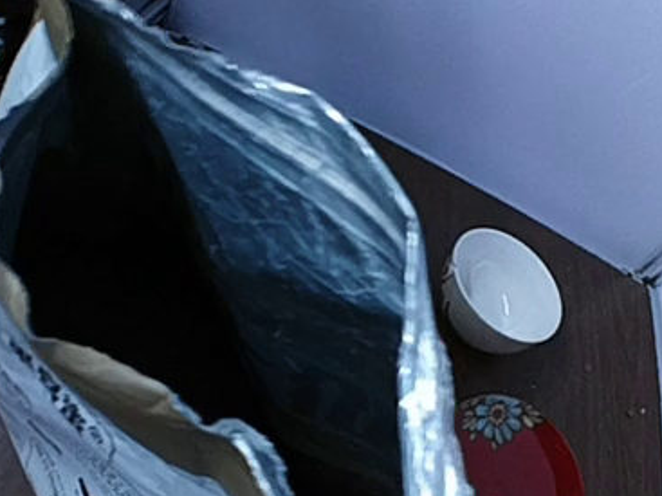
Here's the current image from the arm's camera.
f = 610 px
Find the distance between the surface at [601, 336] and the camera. roughly 62.8 centimeters
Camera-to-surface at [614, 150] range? roughly 67.0 centimeters
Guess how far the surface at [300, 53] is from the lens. roughly 69.2 centimeters
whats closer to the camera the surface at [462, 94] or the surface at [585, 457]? the surface at [585, 457]
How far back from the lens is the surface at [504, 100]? roughly 66.7 centimeters
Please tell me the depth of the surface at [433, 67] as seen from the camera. roughly 66.3 centimeters
